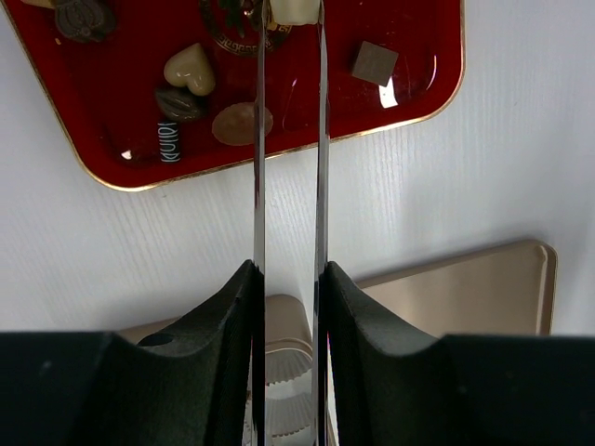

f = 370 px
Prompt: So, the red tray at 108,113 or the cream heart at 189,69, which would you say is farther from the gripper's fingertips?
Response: red tray

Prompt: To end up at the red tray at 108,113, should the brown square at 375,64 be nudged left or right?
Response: left

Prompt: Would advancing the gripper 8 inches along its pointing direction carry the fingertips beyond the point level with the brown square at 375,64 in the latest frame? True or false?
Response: true

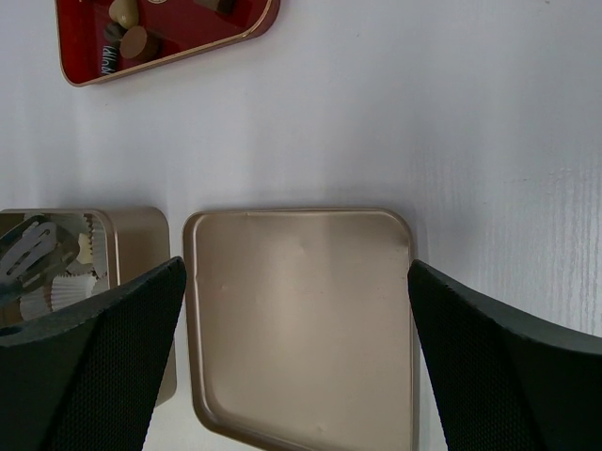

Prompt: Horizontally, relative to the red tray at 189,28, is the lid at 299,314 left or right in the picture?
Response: right

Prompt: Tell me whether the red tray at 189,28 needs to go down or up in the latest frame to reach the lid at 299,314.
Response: down

